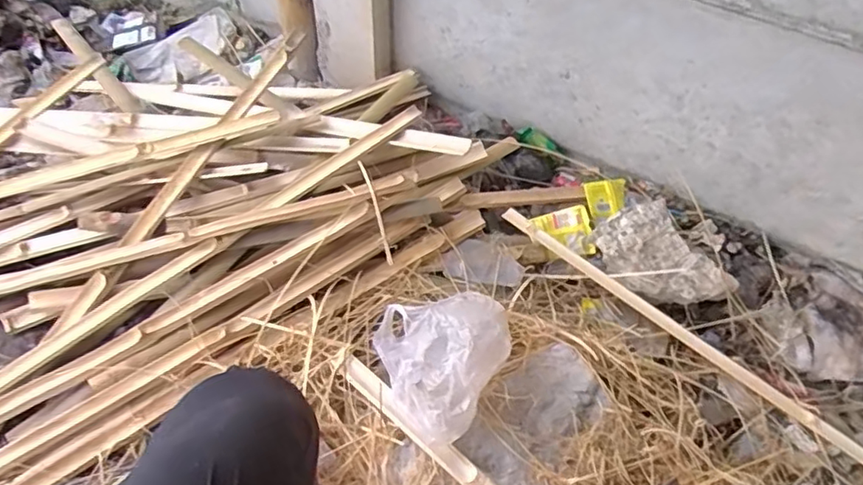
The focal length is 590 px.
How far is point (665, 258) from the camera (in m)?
1.05
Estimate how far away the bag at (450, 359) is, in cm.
84.9
